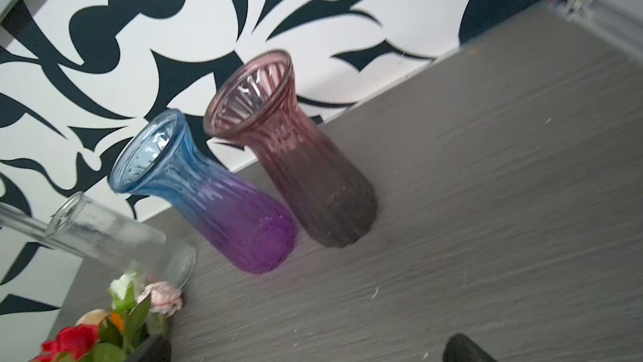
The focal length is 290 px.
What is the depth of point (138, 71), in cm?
49.7
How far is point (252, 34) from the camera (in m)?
0.466
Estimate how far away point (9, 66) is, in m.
0.475
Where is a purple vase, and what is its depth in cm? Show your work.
Pixel: (241, 219)
Edge pixels: (133, 138), (274, 267)
Span in the image = sqrt((274 - 133)**2 + (267 - 138)**2) = 191 px
Actual span ~ 23.1 cm
Depth = focal length * actual span / span in the image = 290 * 23.1 / 191 = 35.1 cm
